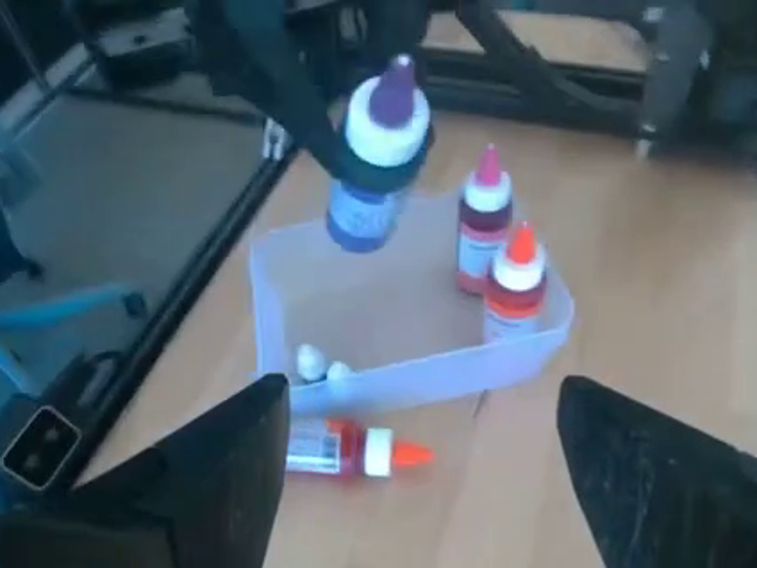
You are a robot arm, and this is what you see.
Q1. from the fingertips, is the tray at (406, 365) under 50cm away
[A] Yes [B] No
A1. [A] Yes

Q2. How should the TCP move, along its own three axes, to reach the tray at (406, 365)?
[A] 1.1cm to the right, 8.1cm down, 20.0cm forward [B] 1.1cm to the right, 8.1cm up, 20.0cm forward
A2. [A] 1.1cm to the right, 8.1cm down, 20.0cm forward

